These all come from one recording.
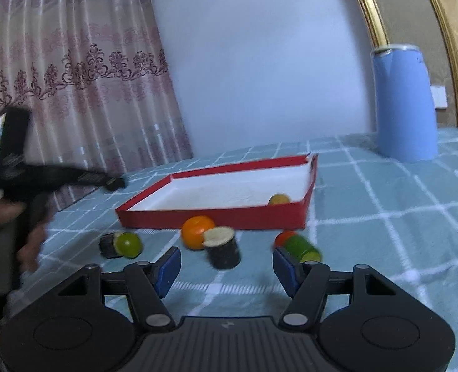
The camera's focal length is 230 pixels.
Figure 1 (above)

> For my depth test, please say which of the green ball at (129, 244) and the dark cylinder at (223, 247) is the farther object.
the green ball
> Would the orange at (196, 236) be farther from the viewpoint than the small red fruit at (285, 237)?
yes
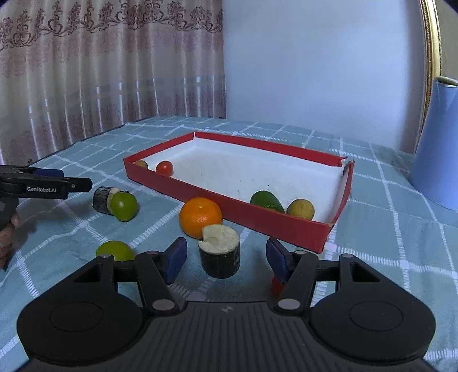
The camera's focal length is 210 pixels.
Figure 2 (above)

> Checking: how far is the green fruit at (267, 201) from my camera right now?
0.213m
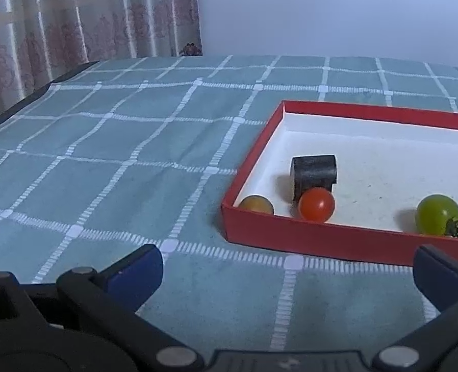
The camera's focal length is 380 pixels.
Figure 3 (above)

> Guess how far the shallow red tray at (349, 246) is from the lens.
0.232m
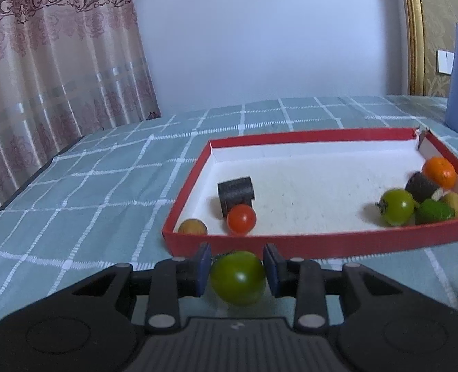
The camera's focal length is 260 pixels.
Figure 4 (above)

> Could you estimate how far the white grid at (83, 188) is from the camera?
0.370m
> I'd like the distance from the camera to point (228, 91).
1.126m
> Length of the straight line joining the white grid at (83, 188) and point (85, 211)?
0.077m
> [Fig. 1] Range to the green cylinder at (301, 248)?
0.184m
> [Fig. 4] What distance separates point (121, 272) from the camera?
0.089m
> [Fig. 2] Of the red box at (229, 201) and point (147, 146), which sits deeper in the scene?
point (147, 146)
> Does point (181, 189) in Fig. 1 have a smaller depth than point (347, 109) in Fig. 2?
yes
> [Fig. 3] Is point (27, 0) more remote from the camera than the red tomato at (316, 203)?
yes
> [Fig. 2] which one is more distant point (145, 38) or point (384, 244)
point (145, 38)
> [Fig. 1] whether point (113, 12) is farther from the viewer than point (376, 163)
yes
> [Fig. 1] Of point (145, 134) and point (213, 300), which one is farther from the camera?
point (145, 134)
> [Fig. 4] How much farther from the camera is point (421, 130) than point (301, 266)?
0.190m
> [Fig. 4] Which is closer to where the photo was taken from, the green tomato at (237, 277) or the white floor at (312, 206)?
the green tomato
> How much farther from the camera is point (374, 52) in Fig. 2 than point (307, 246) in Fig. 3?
0.402m
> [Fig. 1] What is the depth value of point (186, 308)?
0.183m
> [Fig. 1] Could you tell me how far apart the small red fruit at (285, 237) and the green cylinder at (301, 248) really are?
0.034m
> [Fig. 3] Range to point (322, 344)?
0.194m
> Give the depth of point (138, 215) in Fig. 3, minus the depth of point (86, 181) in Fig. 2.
0.079m
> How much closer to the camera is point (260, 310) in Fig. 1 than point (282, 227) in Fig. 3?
0.079m
